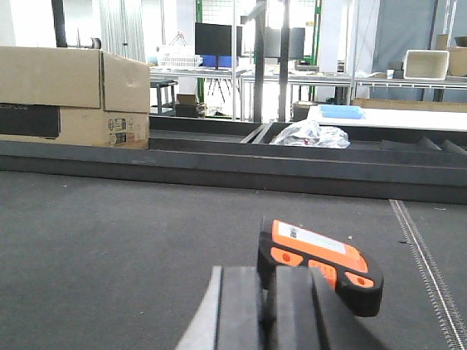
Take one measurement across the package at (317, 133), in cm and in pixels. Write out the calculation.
Actual size ≈ 27.5 cm
Endpoints: (282, 131), (347, 135)
Size in the image = √((347 - 282)² + (135 - 131)²) = 65 px
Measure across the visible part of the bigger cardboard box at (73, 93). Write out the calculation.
Actual size ≈ 22.2 cm
Endpoints: (72, 143), (75, 49)
Size in the image = √((75 - 72)² + (143 - 49)²) = 94 px
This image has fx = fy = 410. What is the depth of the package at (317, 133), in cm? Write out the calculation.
Depth = focal length × actual size / size in the image = 410 × 27.5 / 65 = 173.5 cm
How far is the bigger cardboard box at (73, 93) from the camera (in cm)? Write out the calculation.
Depth = focal length × actual size / size in the image = 410 × 22.2 / 94 = 96.8 cm
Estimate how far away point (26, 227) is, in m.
0.744
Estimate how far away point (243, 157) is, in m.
0.938
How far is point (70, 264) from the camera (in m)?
0.628
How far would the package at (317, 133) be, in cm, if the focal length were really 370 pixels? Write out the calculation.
Depth = focal length × actual size / size in the image = 370 × 27.5 / 65 = 156.5 cm
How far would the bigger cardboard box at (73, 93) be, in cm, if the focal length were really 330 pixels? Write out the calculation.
Depth = focal length × actual size / size in the image = 330 × 22.2 / 94 = 77.9 cm
